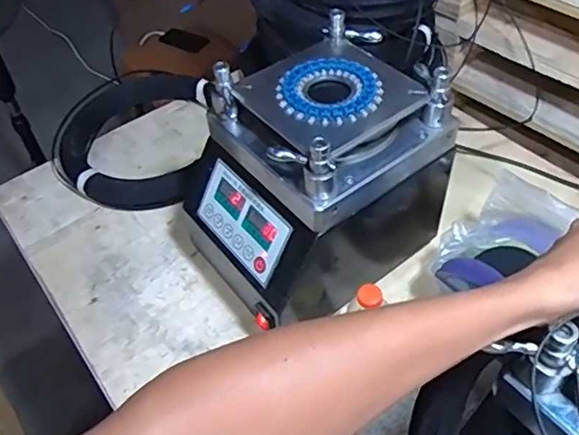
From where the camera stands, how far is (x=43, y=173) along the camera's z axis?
3.162 ft

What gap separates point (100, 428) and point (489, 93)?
1.048m

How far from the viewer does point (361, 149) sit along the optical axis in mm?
612

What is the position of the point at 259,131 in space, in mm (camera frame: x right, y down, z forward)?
(-36, -103, 657)

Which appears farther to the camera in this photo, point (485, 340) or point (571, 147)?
point (571, 147)

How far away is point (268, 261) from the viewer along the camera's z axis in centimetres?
64.1

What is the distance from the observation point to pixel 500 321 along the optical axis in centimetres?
35.1

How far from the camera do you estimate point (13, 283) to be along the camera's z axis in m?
1.551

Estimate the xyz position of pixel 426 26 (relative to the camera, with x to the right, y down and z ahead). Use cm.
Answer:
(23.5, -32.9, 94.8)

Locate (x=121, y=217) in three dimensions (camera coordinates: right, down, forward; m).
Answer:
(-0.268, -0.001, 0.892)

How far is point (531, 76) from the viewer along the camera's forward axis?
1.099m

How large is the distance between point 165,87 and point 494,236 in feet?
2.195

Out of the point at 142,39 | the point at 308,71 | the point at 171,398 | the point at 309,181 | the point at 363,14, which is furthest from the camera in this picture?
the point at 142,39

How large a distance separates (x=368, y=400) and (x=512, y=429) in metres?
0.213

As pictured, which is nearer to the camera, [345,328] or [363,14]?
[345,328]

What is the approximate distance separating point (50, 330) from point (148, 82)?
939 mm

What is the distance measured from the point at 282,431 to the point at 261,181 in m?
0.391

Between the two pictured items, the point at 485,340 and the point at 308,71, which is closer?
the point at 485,340

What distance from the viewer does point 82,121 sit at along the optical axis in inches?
40.58

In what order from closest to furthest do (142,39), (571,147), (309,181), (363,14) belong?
(309,181)
(363,14)
(571,147)
(142,39)

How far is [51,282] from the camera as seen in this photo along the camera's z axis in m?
0.819

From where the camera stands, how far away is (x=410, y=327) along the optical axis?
32.9 centimetres

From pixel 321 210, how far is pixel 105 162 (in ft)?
1.855
